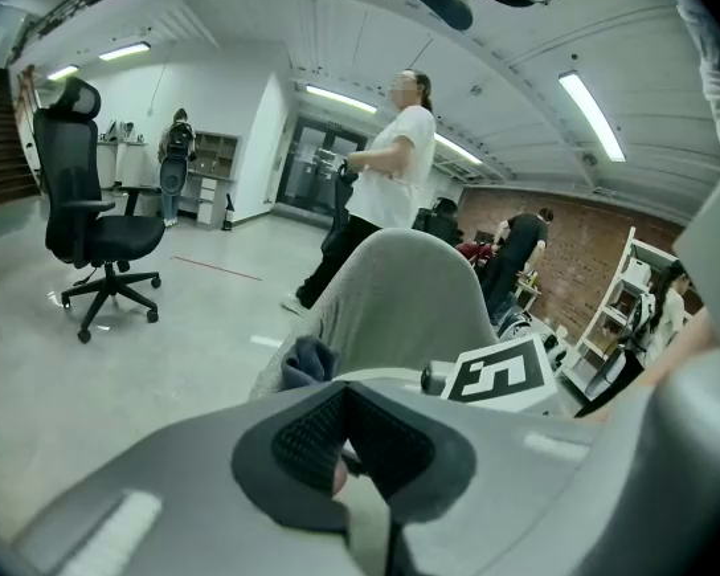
- the cloth seen at 309,364 depth estimate: 0.16 m
- depth to the spot at 441,146: 3.64 m
- camera depth of the spot at 279,343: 1.04 m
